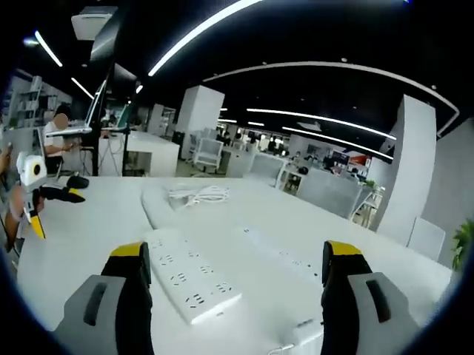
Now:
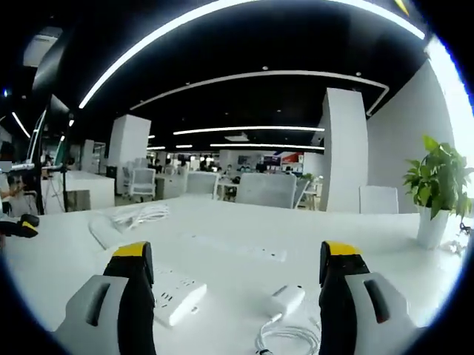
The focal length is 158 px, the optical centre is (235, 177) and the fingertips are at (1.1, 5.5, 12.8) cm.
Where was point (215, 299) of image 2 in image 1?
[244, 309]
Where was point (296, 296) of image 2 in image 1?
[314, 333]
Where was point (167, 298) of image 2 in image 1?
[198, 300]
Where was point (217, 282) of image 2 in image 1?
[251, 292]
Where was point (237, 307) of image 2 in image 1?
[260, 324]
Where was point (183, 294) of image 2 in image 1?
[216, 301]
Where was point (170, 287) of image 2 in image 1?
[205, 290]
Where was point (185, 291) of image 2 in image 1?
[219, 298]
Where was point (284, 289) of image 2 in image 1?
[308, 323]
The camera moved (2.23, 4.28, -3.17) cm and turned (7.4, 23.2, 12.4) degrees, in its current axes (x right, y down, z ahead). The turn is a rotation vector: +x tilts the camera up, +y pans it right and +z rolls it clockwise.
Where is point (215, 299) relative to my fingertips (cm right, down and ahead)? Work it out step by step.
Match in image 1: (244, 309)
Lens distortion: too large to triangulate
Depth by eye ≈ 18.9 cm
Right of the camera ≈ -3.1 cm
Down from the camera ≈ 19.0 cm
Offset = (right, down, depth) − fingertips = (-3.1, 19.0, 18.9) − (1.1, 5.5, 12.8) = (-4.2, 13.5, 6.1) cm
Between the fingers? no
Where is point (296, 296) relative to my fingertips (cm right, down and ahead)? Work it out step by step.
Match in image 1: (314, 333)
Lens distortion: too large to triangulate
Depth by eye ≈ 15.5 cm
Right of the camera ≈ 8.3 cm
Down from the camera ≈ 16.2 cm
Offset = (right, down, depth) − fingertips = (8.3, 16.2, 15.5) − (1.1, 5.5, 12.8) = (7.2, 10.7, 2.7) cm
Between the fingers? no
